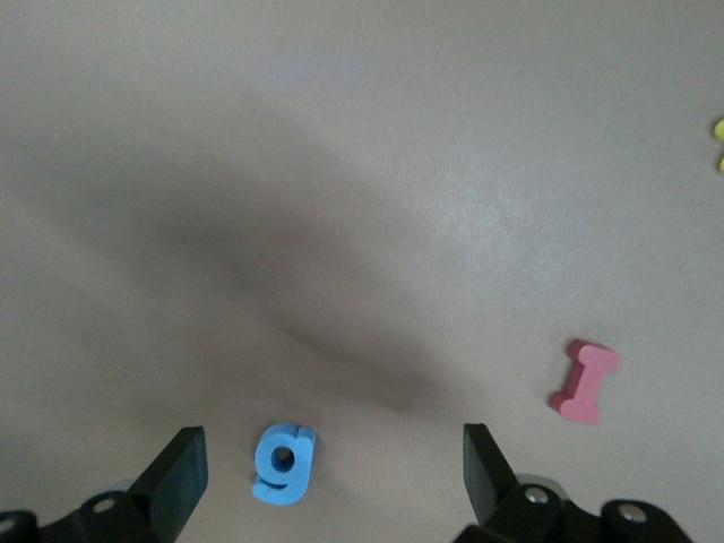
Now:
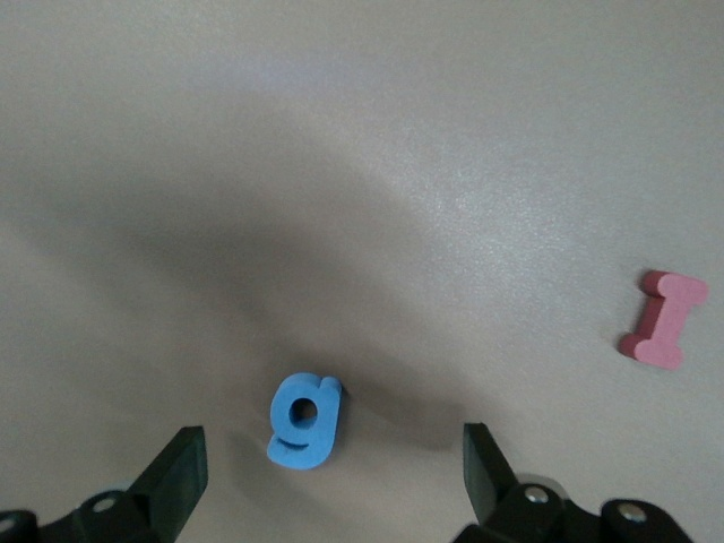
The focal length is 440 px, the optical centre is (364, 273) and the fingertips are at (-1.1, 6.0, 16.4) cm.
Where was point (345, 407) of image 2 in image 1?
[318, 452]
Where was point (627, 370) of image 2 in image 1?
[554, 423]
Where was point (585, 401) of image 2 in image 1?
[521, 446]
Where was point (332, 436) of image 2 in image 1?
[306, 478]
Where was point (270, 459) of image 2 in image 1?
[255, 496]
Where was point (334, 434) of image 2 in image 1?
[308, 477]
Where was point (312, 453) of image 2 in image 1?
[290, 491]
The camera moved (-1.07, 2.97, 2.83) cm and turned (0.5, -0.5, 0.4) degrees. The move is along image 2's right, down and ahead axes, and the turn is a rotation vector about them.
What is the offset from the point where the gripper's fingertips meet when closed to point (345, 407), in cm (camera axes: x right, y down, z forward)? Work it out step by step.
In image 1: (318, 452)
Lens distortion: small
Without the rotation = (318, 452) rotated by (-0.5, 0.5, -0.4) degrees = (323, 457)
Shift in y = 457 - 407 = 50 px
Pixels from centre = 457 - 273 = 184 px
Depth = (focal length * move down - pixels from centre * move ahead) / shift = (440 * 2.97 - 184 * 2.83) / 50 = (1306.8 - 520.72) / 50 = 786.08 / 50 = 15.7 cm
Right of the camera = (x - centre x) * depth / focal length = (345 - 364) * 15.7 / 440 = -0.7 cm
Down from the camera = (y - centre y) * depth / focal length = (407 - 273) * 15.7 / 440 = 4.8 cm
From the fingertips = (right, down, depth) - fingertips = (-0.7, 4.8, 15.7) - (-1.1, 6.0, 16.4) = (0.4, -1.2, -0.7) cm
Between the fingers? maybe
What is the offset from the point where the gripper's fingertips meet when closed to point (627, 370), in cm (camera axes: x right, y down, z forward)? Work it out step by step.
In image 1: (554, 423)
Lens distortion: small
Without the rotation = (554, 423) rotated by (-0.5, 0.5, -0.4) degrees = (560, 427)
Shift in x = 560 - 627 = -67 px
Pixels from centre = 560 - 364 = 196 px
Depth = (focal length * move right - pixels from centre * move ahead) / shift = (440 * (-1.07) - 196 * 2.83) / (-67) = (-470.8 - 554.68) / (-67) = -1025.48 / (-67) = 15.3 cm
Right of the camera = (x - centre x) * depth / focal length = (627 - 364) * 15.3 / 440 = 9.1 cm
Down from the camera = (y - centre y) * depth / focal length = (370 - 273) * 15.3 / 440 = 3.4 cm
From the fingertips = (right, down, depth) - fingertips = (9.1, 3.4, 15.3) - (-1.1, 6.0, 16.4) = (10.2, -2.6, -1.1) cm
Between the fingers? no
